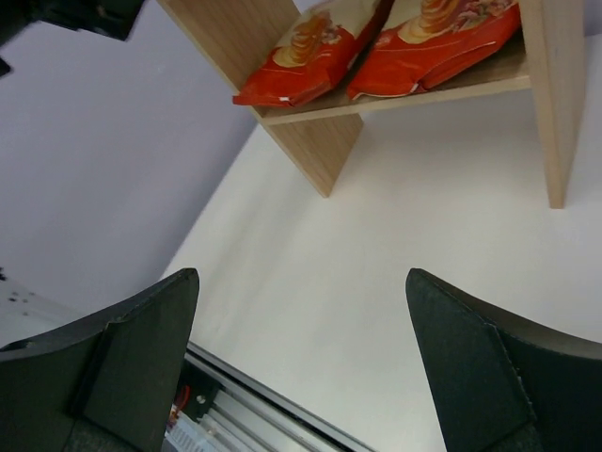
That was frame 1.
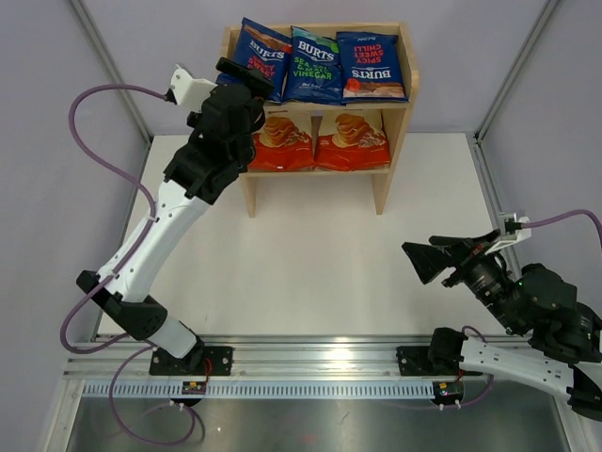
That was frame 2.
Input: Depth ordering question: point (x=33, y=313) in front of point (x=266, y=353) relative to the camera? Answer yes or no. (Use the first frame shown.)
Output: Yes
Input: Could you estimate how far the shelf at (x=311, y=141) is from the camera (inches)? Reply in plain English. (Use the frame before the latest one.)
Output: 26.3 inches, roughly.
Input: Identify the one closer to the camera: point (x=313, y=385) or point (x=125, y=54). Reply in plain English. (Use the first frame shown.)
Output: Point (x=313, y=385).
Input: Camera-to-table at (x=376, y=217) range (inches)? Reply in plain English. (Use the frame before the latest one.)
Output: 24.9 inches or so.
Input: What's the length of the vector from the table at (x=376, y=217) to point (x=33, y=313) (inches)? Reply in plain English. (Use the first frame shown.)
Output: It's about 20.1 inches.
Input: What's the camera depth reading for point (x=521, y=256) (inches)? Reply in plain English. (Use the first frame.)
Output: 18.4 inches from the camera.
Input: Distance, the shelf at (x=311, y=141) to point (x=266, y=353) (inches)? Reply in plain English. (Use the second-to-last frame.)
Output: Somewhere around 14.7 inches.
